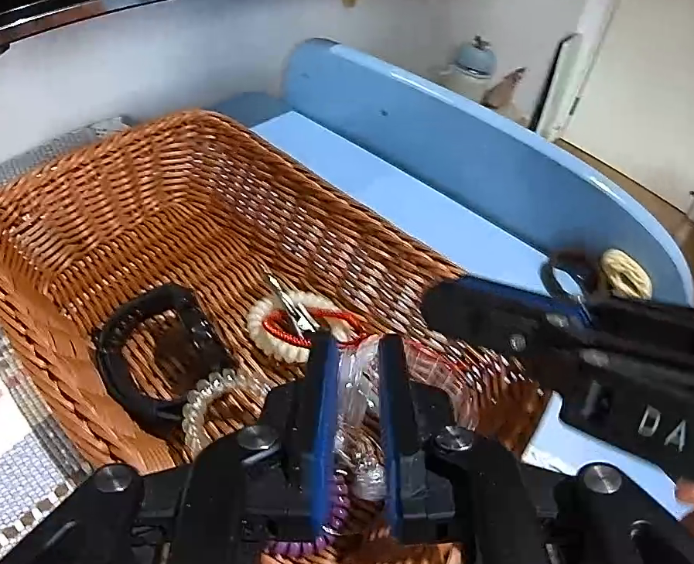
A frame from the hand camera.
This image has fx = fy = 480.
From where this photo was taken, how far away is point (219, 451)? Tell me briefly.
The camera's distance to point (219, 451) comes out to 3.2 inches.
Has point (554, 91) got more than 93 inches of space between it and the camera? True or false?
false
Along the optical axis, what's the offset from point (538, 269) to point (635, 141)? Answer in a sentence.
Point (635, 141) is more remote from the camera than point (538, 269) by 65.4 inches.
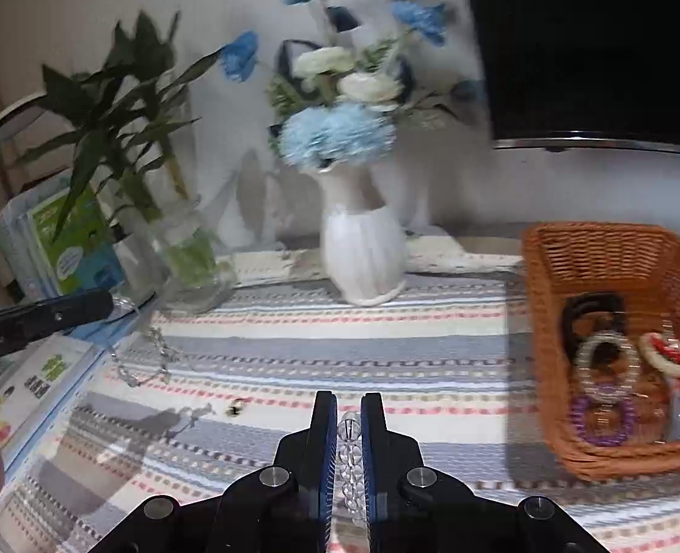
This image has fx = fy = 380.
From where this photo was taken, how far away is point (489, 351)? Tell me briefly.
The camera's distance to point (489, 351) comes out to 12.6 inches.
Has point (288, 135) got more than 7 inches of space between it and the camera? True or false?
true
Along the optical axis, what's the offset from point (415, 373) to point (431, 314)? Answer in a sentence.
Point (431, 314) is more remote from the camera than point (415, 373) by 2.7 inches.
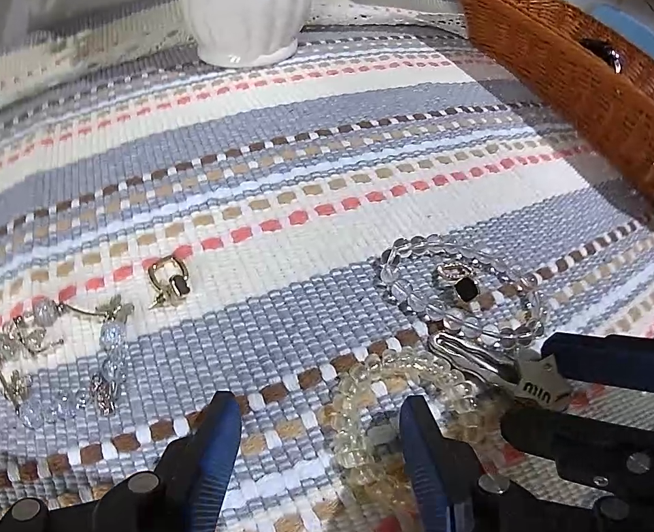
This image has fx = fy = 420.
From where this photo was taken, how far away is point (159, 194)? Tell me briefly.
The camera's distance to point (159, 194) comes out to 7.2 inches.
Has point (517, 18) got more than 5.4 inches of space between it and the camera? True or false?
true
